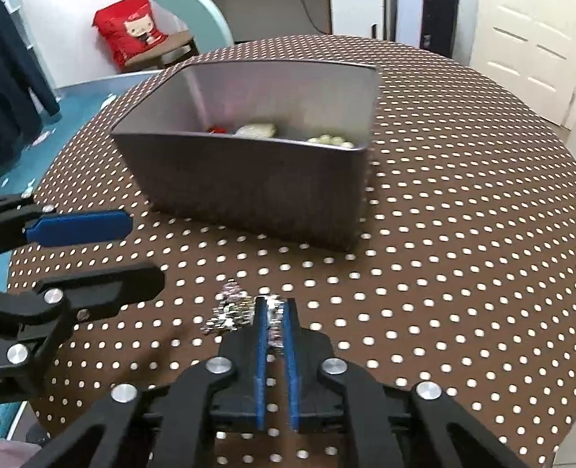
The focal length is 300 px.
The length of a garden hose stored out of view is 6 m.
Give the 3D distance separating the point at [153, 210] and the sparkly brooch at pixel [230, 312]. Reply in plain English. Around 10.0 centimeters.
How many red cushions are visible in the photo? There is one red cushion.
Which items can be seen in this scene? Open box, sparkly object, polka-dot tablecloth, gripper fingers, red cushion, white door
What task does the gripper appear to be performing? Grasping a small sparkly object
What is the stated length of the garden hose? 6 m
